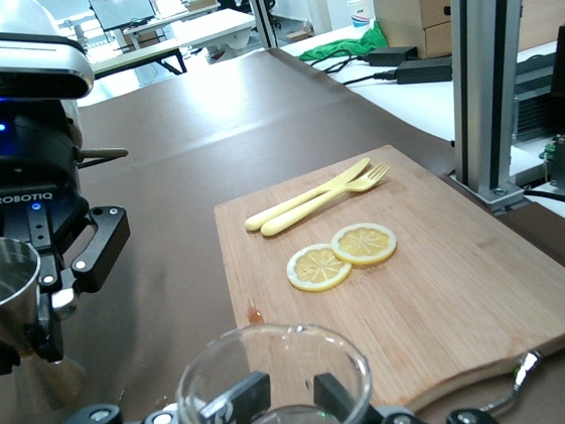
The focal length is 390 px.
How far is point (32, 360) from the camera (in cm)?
24.2
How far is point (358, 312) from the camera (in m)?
0.293
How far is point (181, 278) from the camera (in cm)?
40.7
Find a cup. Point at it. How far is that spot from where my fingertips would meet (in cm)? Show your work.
Where the fingertips would meet: pixel (296, 385), depth ~ 16.4 cm
Cup: pixel (274, 404), depth ~ 15.0 cm
Forward = object depth - fingertip depth = 15.0 - 16.4 = -1.4 cm
Right of the fingertips ~ -0.8 cm
Down from the fingertips ~ 0.2 cm
Straight-line distance = sqrt(forward**2 + right**2 + down**2) = sqrt((-1.4)**2 + (-0.8)**2 + 0.2**2) = 1.6 cm
